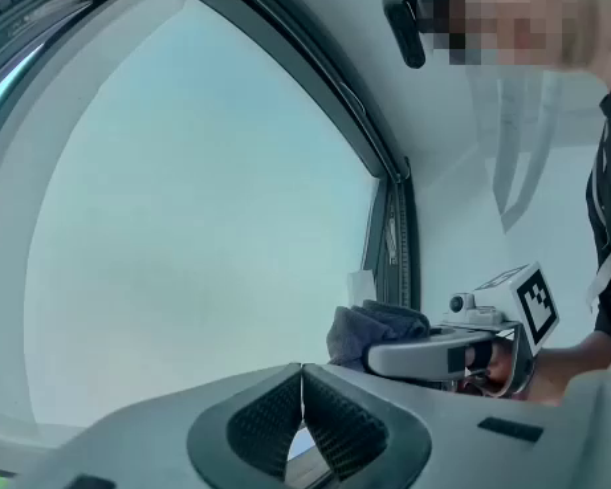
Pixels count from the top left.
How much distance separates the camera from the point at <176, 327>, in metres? roughly 0.230 m
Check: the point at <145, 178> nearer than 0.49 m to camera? yes
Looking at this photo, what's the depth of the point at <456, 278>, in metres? roughly 0.506 m
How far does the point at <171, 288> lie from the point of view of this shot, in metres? roughly 0.230 m
